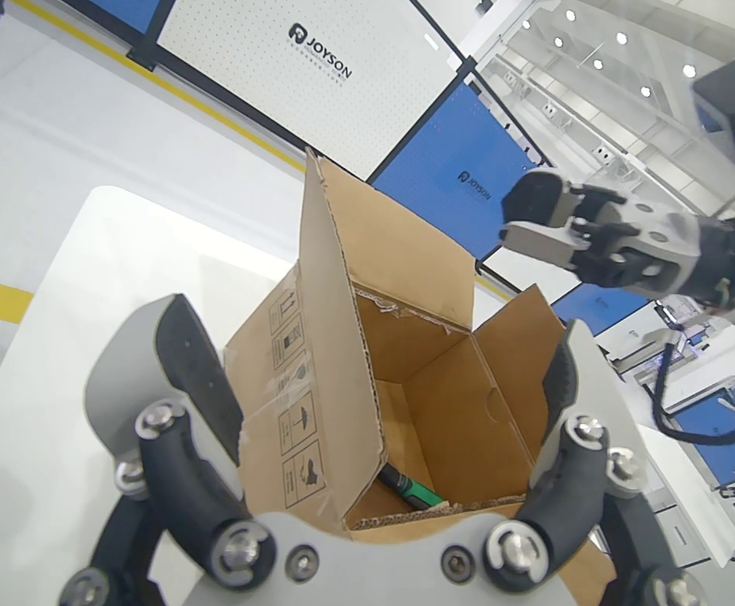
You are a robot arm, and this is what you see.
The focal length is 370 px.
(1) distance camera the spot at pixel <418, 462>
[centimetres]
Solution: Roughly 52.8 centimetres.
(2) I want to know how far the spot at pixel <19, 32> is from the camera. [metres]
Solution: Roughly 1.549 metres.
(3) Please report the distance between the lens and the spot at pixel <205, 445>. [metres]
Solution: Roughly 0.079 metres.
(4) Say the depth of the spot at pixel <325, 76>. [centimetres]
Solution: Roughly 215.6 centimetres.
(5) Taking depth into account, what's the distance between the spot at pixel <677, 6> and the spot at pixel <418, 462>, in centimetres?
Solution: Roughly 637.5 centimetres.
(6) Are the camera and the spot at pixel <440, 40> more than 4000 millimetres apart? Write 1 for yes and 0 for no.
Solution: 0
